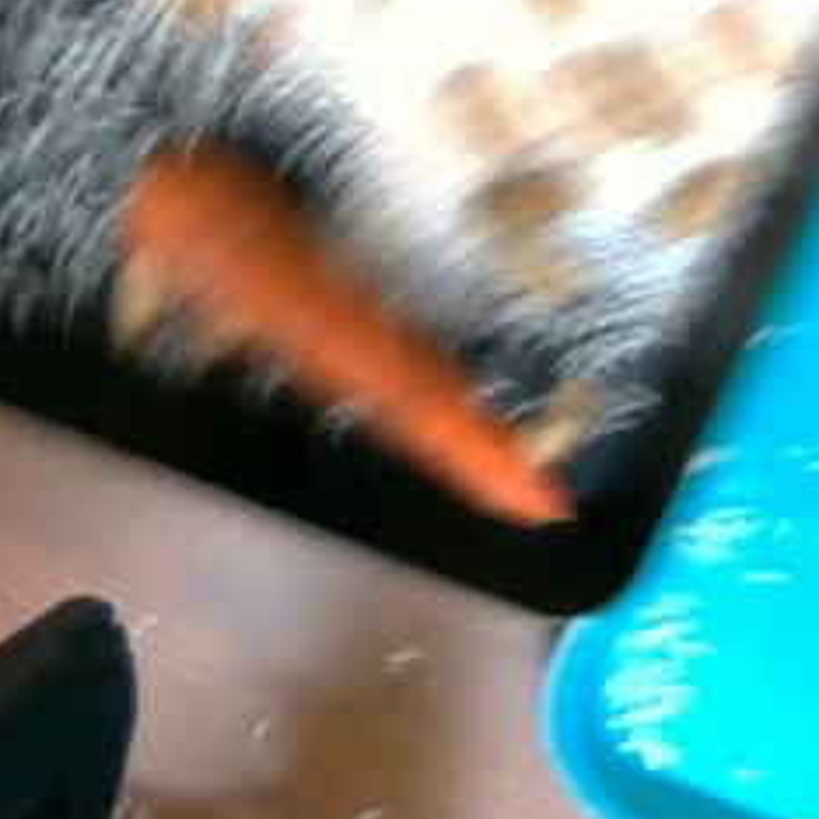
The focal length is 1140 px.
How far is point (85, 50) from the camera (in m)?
0.28
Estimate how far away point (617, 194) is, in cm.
28.0
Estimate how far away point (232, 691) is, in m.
0.34
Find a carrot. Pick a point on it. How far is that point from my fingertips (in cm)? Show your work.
Where the fingertips would meet: pixel (487, 657), depth ≈ 9.5 cm
Carrot: pixel (208, 229), depth ≈ 29.1 cm
Ahead = object depth - fingertip depth = 29.1 - 9.5 = 19.6 cm
Right of the fingertips ≈ -7.3 cm
Down from the fingertips ≈ -4.0 cm
Total distance = sqrt(ahead^2 + right^2 + down^2) = sqrt(19.6^2 + (-7.3)^2 + (-4.0)^2) = 21.3 cm
